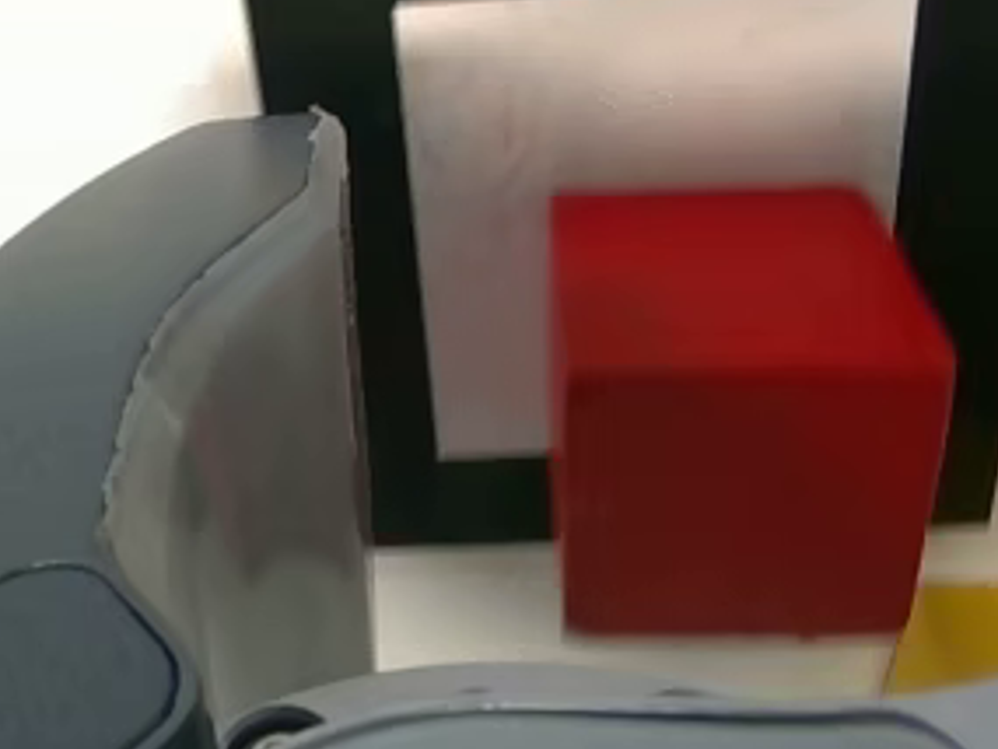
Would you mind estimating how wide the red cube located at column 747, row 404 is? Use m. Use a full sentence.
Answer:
A grasp on the red cube located at column 747, row 404 requires a jaw opening of about 0.041 metres.
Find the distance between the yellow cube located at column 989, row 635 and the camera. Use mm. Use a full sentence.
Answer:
From the viewpoint of this photo, the yellow cube located at column 989, row 635 is 204 millimetres away.
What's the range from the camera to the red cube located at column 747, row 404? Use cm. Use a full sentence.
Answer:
The range from the camera to the red cube located at column 747, row 404 is 14.3 centimetres.
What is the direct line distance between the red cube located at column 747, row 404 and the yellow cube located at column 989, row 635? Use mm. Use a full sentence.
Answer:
The distance of the red cube located at column 747, row 404 from the yellow cube located at column 989, row 635 is about 92 millimetres.
